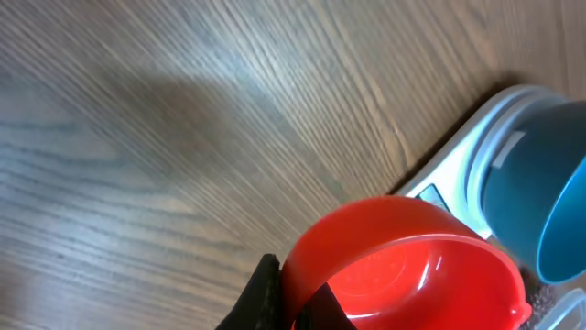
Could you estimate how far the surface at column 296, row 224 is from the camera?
~25.1 cm.
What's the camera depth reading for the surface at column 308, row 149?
~22.9 cm.
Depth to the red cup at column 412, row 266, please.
~10.4 cm.
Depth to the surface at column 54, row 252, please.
~18.2 cm.
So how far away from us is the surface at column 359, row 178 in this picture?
~26.1 cm.
